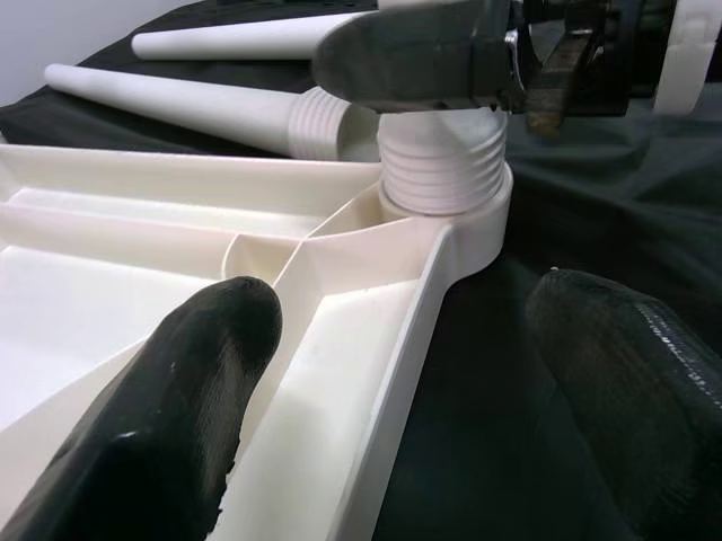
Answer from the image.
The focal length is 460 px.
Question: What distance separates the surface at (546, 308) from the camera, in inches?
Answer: The camera is 3.7 in from the surface at (546, 308).

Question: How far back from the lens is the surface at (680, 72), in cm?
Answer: Roughly 11.8 cm from the viewpoint.

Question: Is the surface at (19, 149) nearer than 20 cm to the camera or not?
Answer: No.

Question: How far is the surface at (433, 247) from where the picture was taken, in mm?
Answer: Roughly 175 mm.

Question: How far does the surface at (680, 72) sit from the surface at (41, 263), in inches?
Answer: roughly 12.1 in

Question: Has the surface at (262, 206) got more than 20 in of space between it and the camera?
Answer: No.

